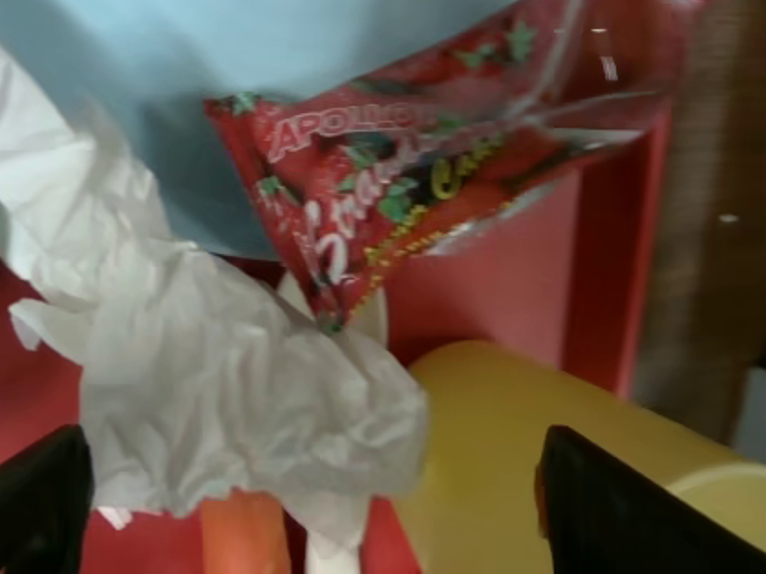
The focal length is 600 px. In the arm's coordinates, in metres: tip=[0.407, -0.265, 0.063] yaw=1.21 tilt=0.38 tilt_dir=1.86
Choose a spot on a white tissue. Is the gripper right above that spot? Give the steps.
White tissue: pixel (244, 401)
Going straight down, the gripper lands at: (292, 415)
Gap right in the image ≈ -0.009 m
Gap up in the image ≈ 0.005 m
Image right, in the arm's axes = (cos(yaw), sin(yaw)) = (cos(1.21), sin(1.21)) = (0.353, 0.936)
Image up, in the arm's axes = (-sin(yaw), cos(yaw)) = (-0.936, 0.353)
Move = gap right · image right + gap up · image up = -0.009 · (0.353, 0.936) + 0.005 · (-0.936, 0.353) = (-0.008, -0.007) m
New position = tip + move = (0.407, -0.265) + (-0.008, -0.007) = (0.399, -0.272) m
Distance to move = √((-0.008)² + (-0.007)²) = 0.011 m
Lined up (within 0.02 m)? 0.011 < 0.02, so yes
